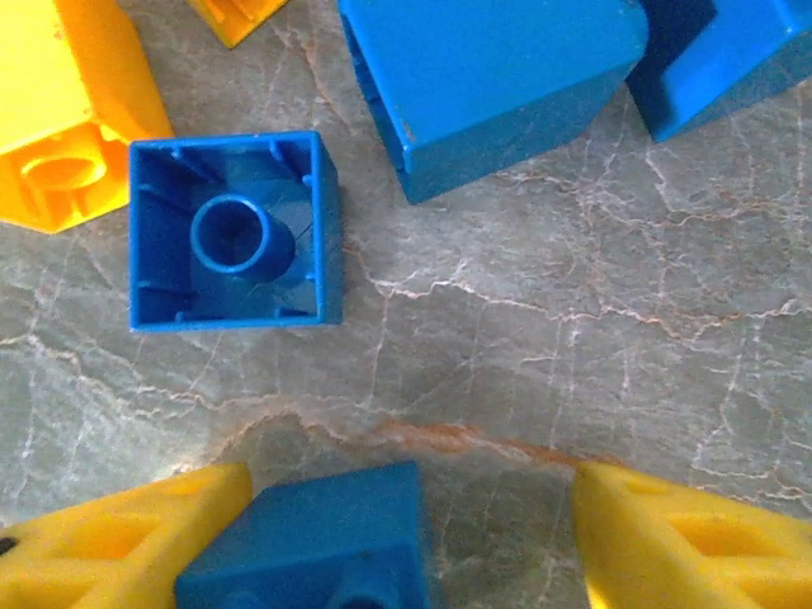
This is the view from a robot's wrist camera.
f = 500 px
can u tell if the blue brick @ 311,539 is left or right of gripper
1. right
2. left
2. left

